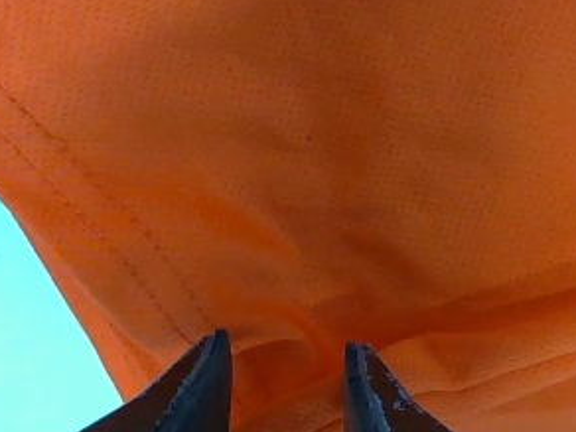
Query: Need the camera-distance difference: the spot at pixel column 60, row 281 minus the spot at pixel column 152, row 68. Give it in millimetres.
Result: 27 millimetres.
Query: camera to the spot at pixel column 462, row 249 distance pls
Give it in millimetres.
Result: 167 millimetres.
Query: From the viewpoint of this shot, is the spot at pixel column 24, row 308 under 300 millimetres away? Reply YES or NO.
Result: YES.
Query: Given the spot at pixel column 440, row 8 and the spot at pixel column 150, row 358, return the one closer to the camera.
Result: The spot at pixel column 440, row 8.
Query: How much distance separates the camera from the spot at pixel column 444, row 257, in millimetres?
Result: 168 millimetres.
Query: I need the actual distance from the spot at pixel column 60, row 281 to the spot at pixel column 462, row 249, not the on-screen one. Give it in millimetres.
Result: 88 millimetres.
